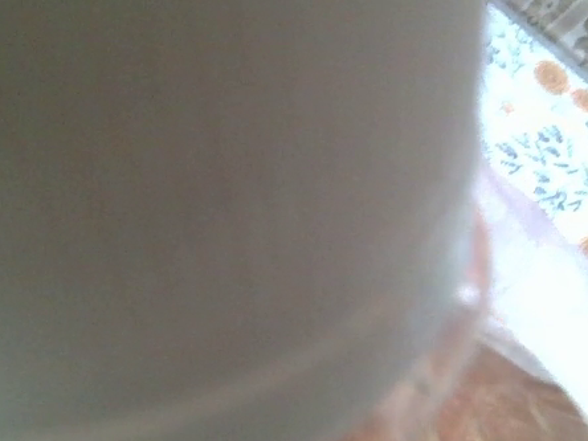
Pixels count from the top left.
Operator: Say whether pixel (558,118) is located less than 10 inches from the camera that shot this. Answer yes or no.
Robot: No
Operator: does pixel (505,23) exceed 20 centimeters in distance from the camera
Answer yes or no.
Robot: Yes
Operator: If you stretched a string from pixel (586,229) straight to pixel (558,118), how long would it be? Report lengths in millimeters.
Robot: 113 millimeters
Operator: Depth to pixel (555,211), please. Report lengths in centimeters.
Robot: 49.2 centimeters
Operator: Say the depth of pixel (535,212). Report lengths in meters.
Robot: 0.486 meters
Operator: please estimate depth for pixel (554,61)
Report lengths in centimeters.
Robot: 54.4 centimeters
